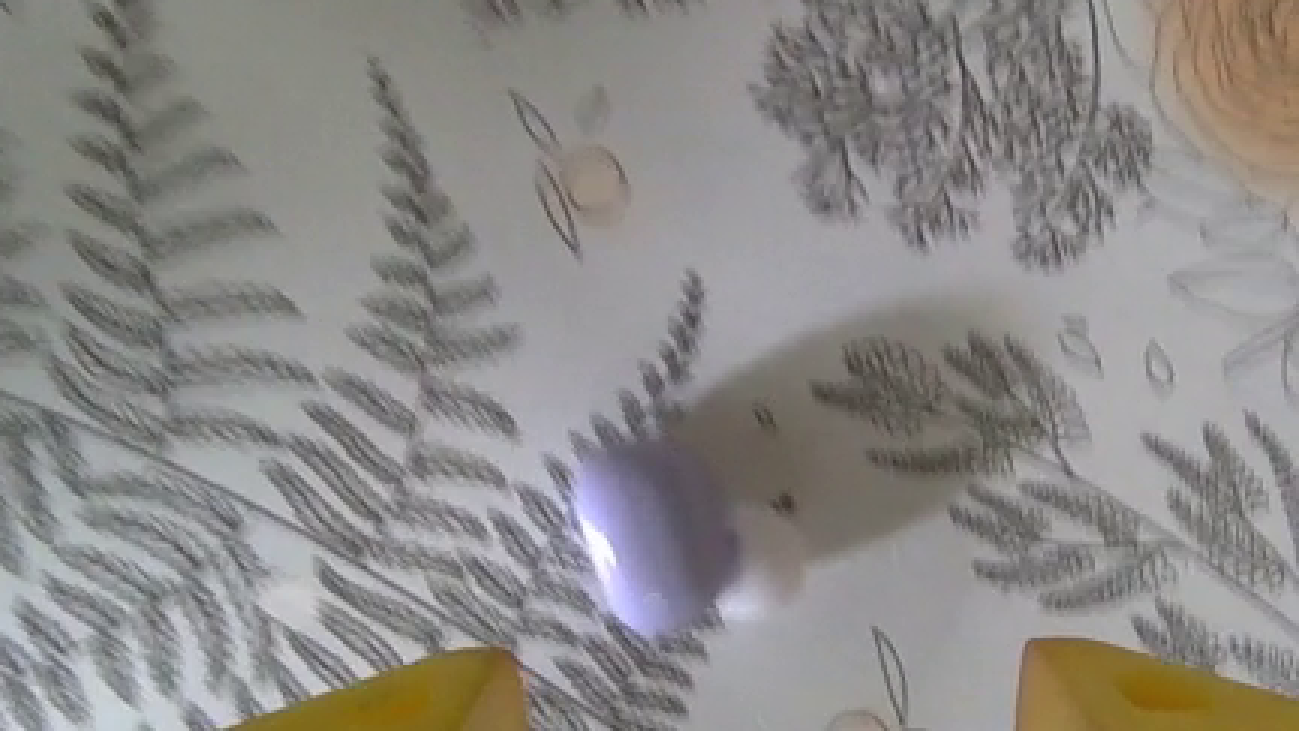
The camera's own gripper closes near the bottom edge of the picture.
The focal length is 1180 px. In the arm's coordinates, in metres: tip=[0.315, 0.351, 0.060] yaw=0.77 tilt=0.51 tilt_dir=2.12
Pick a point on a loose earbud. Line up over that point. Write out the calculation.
Loose earbud: at (669, 533)
Spot straight below the gripper: (727, 590)
Offset right in the picture ~ -0.006 m
Offset up in the picture ~ 0.007 m
Picture right, in the arm's axes = (cos(yaw), sin(yaw)) = (cos(0.77), sin(0.77)) = (0.718, 0.696)
Picture up, in the arm's axes = (-sin(yaw), cos(yaw)) = (-0.696, 0.718)
Move = offset right * picture right + offset up * picture up = -0.006 * (0.718, 0.696) + 0.007 * (-0.696, 0.718) = (-0.009, 0.001) m
Goal = tip + move = (0.315, 0.351) + (-0.009, 0.001) = (0.306, 0.352) m
Distance to move = sqrt((-0.009)**2 + 0.001**2) = 0.009 m
Lined up to begin with (within 0.02 m)? 0.009 < 0.02, so yes
